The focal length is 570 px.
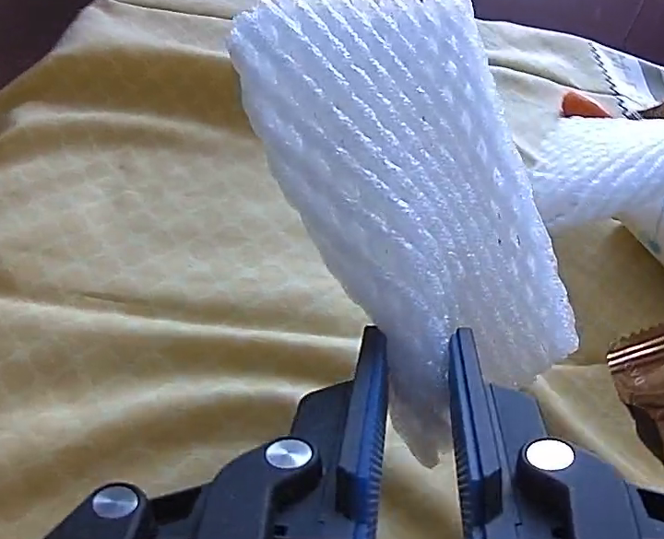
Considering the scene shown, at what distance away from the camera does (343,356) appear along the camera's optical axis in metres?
0.183

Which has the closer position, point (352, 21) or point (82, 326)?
point (352, 21)

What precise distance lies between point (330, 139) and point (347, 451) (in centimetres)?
6.7

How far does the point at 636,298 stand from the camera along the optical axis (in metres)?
0.232

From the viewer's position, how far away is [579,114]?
324 millimetres

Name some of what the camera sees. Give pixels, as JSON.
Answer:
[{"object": "white foam net", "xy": [399, 181]}]

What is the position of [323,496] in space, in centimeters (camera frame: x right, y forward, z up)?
(-0.2, 7.9, -3.3)

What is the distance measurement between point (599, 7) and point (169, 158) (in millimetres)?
735

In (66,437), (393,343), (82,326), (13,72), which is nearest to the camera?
(393,343)

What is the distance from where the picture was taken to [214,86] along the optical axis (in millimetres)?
264

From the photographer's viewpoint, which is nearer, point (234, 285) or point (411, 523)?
point (411, 523)

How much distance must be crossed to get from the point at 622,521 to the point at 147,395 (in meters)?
0.135

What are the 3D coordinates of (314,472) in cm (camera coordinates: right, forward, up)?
(-0.3, 8.0, -3.0)

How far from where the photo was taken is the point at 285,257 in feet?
0.682

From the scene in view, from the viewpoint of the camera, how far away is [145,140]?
0.235 metres

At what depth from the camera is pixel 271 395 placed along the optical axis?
0.169 metres

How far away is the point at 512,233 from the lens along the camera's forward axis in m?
0.134

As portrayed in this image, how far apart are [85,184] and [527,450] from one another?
19.2 centimetres
